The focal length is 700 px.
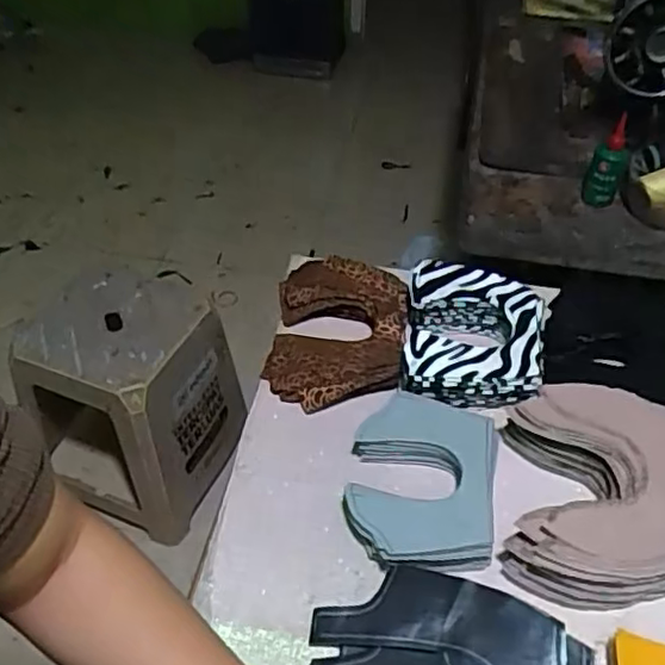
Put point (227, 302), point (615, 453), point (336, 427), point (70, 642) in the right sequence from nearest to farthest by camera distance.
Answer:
1. point (70, 642)
2. point (615, 453)
3. point (336, 427)
4. point (227, 302)

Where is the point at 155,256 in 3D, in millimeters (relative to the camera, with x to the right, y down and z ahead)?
(-474, -203, 1872)

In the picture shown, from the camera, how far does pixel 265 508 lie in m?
0.60

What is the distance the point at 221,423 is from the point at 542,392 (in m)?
0.86

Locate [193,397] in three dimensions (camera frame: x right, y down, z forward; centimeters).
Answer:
(-24.7, 11.5, 124.1)

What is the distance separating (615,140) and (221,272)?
117.9 cm

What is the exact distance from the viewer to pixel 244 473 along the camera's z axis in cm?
62.0

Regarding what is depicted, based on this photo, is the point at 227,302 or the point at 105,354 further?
the point at 227,302

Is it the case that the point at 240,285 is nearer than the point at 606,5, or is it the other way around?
the point at 606,5

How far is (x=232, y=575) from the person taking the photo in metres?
0.56

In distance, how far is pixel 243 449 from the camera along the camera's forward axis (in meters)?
0.64

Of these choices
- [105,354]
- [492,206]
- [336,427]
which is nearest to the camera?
[336,427]

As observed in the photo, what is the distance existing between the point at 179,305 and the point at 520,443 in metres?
0.75

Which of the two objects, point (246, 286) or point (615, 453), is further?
point (246, 286)

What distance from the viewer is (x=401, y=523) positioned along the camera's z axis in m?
0.55

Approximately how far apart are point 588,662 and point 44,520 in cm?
37.2

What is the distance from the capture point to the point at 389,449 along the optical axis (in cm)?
62.3

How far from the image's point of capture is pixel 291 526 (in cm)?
59.1

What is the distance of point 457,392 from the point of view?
654mm

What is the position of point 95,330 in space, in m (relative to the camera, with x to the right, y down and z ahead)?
(-0.412, -0.003, 1.218)

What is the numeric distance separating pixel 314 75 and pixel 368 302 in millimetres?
1950

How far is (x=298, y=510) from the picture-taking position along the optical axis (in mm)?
601

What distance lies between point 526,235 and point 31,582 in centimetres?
70.3
